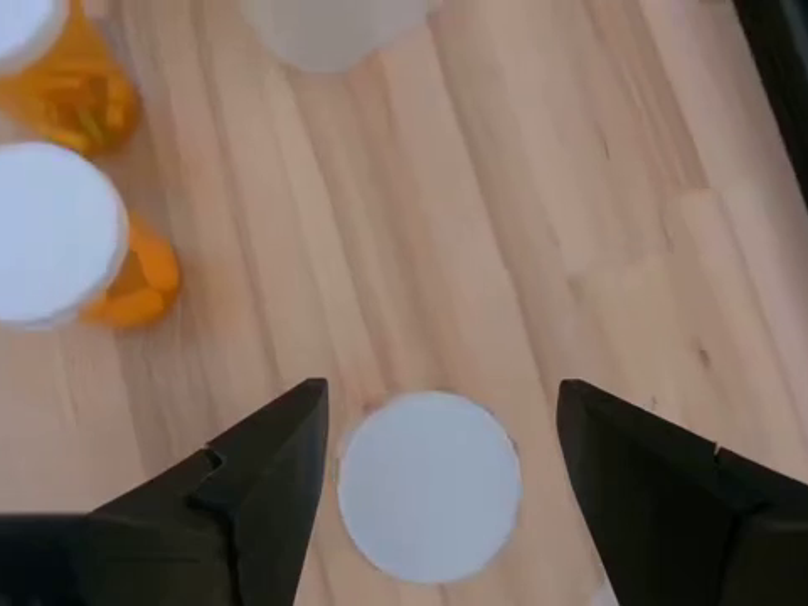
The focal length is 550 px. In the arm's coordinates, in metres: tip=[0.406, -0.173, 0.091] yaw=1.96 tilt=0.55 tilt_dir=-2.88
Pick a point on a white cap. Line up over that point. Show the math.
White cap: pixel (26, 221)
Going straight down, the gripper lands at: (434, 400)
Error right in the image ≈ -0.100 m
Error up in the image ≈ 0.042 m
Image right, in the arm's axes = (cos(yaw), sin(yaw)) = (cos(1.96), sin(1.96)) = (-0.379, 0.925)
Image up, in the arm's axes = (-sin(yaw), cos(yaw)) = (-0.925, -0.379)
Move = error right × image right + error up × image up = -0.100 × (-0.379, 0.925) + 0.042 × (-0.925, -0.379) = (-0.001, -0.108) m
New position = tip + move = (0.406, -0.173) + (-0.001, -0.108) = (0.405, -0.281) m
Length of the move = √((-0.001)² + (-0.108)²) = 0.108 m
Lined up to begin with (within 0.02 m)? 0.108 ≥ 0.02, so no
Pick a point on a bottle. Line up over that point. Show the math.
Bottle: pixel (22, 47)
Going straight down, the gripper lands at: (434, 400)
Error right in the image ≈ -0.107 m
Error up in the image ≈ 0.088 m
Image right, in the arm's axes = (cos(yaw), sin(yaw)) = (cos(1.96), sin(1.96)) = (-0.379, 0.925)
Image up, in the arm's axes = (-sin(yaw), cos(yaw)) = (-0.925, -0.379)
Move = error right × image right + error up × image up = -0.107 × (-0.379, 0.925) + 0.088 × (-0.925, -0.379) = (-0.041, -0.132) m
New position = tip + move = (0.406, -0.173) + (-0.041, -0.132) = (0.365, -0.305) m
Length of the move = √((-0.041)² + (-0.132)²) = 0.138 m
Lined up to begin with (within 0.02 m)? 0.138 ≥ 0.02, so no
